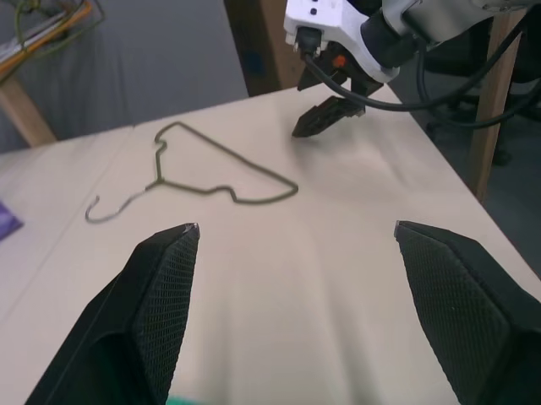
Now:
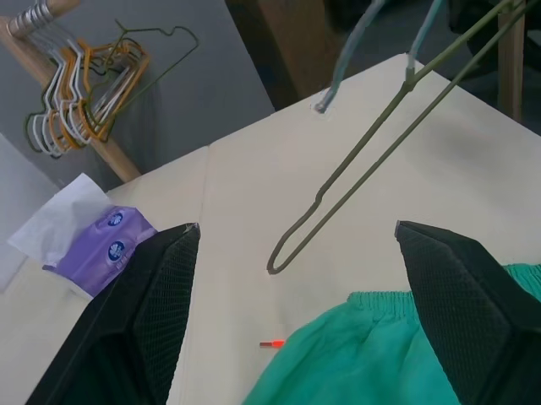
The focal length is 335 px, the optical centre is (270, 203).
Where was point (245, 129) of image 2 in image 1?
[177, 117]
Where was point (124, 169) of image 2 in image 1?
[31, 130]
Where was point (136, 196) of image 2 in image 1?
[32, 169]
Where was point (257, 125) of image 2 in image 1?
[190, 115]
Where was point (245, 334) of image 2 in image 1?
out of view
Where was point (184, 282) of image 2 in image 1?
on the gripper
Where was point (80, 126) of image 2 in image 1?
out of view
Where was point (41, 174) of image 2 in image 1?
out of view
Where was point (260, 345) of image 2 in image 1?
out of view
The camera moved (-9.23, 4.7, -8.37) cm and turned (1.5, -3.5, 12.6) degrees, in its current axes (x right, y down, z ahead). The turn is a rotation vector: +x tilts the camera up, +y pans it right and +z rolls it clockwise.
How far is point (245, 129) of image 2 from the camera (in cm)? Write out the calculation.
Same point in image 1: (177, 117)
Lens distortion: small
Corrected for the turn = (177, 117) rotated by (-1.5, 3.5, -12.6) degrees = (184, 147)
Disparity in x = 184 - 245 = -61 px
Pixels from centre = 184 - 270 = -86 px
Depth = (focal length · move right - pixels from centre · move ahead) / disparity = (335 · (-9.23) - (-86) · (-8.37)) / (-61) = (-3092.05 - 719.82) / (-61) = -3811.87 / (-61) = 62.5 cm
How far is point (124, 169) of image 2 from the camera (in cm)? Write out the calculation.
Same point in image 1: (31, 130)
Lens distortion: small
Corrected for the turn = (31, 130) rotated by (-1.5, 3.5, -12.6) degrees = (53, 191)
Disparity in x = 53 - 124 = -71 px
Pixels from centre = 53 - 270 = -217 px
Depth = (focal length · move right - pixels from centre · move ahead) / disparity = (335 · (-9.23) - (-217) · (-8.37)) / (-71) = (-3092.05 - 1816.29) / (-71) = -4908.34 / (-71) = 69.1 cm
